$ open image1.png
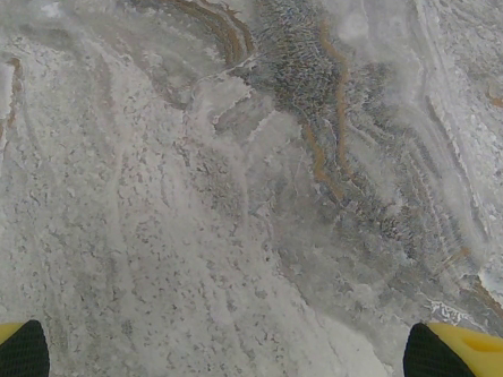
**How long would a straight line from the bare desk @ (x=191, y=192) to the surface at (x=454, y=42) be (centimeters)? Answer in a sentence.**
My estimate is 13.0 cm.

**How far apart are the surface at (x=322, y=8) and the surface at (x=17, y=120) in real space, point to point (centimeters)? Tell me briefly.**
Just about 12.2 cm.

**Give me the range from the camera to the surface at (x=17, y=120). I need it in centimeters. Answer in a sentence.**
It's 13.8 cm away.

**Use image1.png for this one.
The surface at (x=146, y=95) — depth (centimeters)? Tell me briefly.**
Estimated at 15.1 cm.

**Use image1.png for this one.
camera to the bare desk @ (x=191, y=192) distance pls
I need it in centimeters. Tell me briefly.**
About 14.8 cm.

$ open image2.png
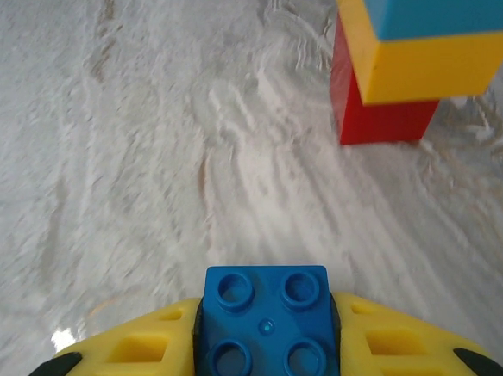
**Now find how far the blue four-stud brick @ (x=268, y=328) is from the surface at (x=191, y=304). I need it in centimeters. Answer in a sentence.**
I get 2.1 cm.

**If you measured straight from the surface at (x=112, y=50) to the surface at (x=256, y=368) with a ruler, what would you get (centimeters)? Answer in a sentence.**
It comes to 17.4 cm.

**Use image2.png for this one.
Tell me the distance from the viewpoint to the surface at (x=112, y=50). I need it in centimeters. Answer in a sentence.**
The surface at (x=112, y=50) sits about 18.1 cm away.

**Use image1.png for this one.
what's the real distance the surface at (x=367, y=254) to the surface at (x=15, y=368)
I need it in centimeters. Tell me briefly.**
roughly 11.7 cm

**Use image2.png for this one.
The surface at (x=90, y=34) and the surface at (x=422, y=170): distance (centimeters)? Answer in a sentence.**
I get 18.8 cm.

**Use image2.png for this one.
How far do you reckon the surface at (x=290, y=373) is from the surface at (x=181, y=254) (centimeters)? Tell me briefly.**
Roughly 5.8 cm.

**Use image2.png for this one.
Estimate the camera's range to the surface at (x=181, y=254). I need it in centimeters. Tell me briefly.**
Close to 11.5 cm.

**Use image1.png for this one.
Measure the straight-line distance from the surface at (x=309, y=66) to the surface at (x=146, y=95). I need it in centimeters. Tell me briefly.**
Straight line: 6.3 cm.

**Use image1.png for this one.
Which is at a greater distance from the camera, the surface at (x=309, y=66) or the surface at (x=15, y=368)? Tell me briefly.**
The surface at (x=309, y=66), by depth.

